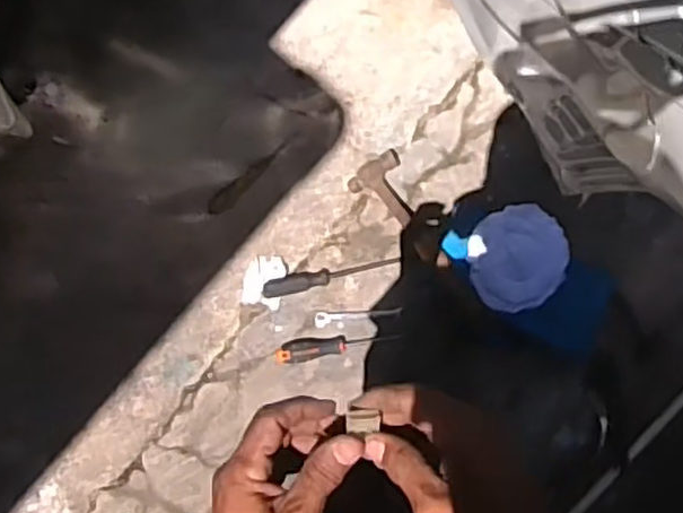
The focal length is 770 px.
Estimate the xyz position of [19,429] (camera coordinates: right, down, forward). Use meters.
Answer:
(-0.512, 0.278, 1.217)

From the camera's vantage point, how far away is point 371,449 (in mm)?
467

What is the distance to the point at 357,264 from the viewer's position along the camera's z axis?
4.186 feet

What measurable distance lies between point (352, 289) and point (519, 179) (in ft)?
1.100

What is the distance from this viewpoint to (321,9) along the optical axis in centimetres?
130.9

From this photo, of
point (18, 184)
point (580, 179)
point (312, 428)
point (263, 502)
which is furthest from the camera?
point (18, 184)

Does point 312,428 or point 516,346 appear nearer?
point 312,428

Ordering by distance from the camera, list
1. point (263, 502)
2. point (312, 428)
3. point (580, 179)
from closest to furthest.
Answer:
1. point (263, 502)
2. point (312, 428)
3. point (580, 179)

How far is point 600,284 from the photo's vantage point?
121.9 cm

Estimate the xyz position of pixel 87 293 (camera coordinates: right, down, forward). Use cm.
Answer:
(-40.5, 6.1, 123.7)

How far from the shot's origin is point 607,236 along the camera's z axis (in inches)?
51.57

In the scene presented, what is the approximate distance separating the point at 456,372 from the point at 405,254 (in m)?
0.213

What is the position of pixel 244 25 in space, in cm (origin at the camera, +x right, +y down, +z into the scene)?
(-15.7, -37.1, 128.4)

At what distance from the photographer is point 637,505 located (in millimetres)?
1267

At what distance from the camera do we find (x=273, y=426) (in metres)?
0.470

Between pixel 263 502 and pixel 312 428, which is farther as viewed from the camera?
pixel 312 428

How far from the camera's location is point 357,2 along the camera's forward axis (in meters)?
1.314

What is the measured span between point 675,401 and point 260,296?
71.1cm

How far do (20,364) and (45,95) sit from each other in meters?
0.422

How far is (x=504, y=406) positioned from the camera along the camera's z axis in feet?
4.183

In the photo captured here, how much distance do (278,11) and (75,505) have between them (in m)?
0.853

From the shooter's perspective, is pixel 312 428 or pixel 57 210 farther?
pixel 57 210

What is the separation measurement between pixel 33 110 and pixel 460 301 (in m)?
0.732
